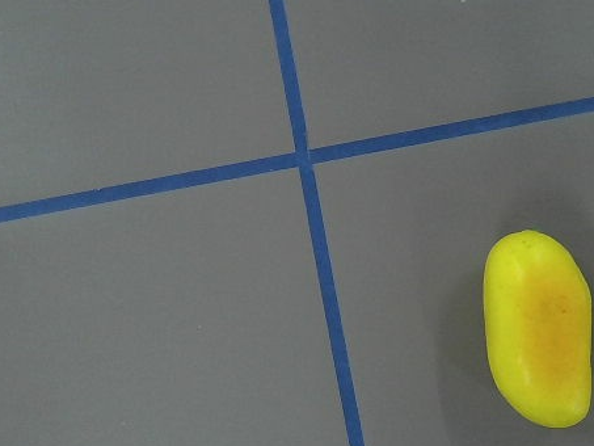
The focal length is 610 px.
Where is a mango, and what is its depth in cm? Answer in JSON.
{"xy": [536, 294], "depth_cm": 36.5}
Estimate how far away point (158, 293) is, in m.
0.413
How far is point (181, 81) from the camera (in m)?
0.413
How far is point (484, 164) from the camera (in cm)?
41.4
